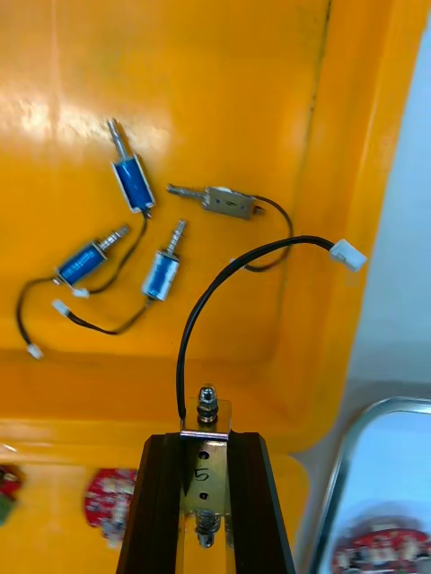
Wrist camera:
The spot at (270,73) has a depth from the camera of 205 millimeters.
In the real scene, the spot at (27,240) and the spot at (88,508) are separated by 203 millimeters, point to point.
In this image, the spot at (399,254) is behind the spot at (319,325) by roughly 56 millimeters.
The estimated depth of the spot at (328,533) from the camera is 302 millimeters.
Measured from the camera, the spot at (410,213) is 236 millimeters away.
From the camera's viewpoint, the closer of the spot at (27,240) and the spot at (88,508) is the spot at (27,240).
